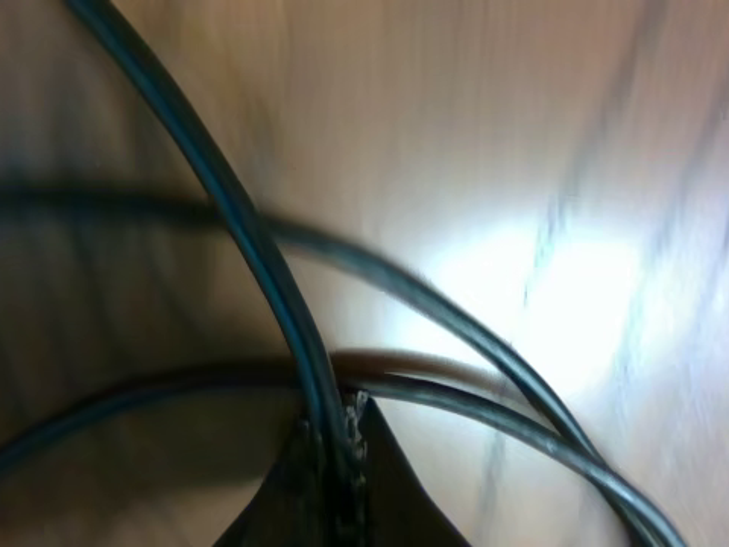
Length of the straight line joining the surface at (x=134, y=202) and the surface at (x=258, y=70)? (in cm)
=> 3.0
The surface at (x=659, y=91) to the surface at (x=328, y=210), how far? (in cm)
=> 6.8
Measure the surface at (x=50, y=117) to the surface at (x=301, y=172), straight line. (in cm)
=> 4.1
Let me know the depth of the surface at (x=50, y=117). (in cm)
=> 7.4
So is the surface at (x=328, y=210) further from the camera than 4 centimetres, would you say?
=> Yes.
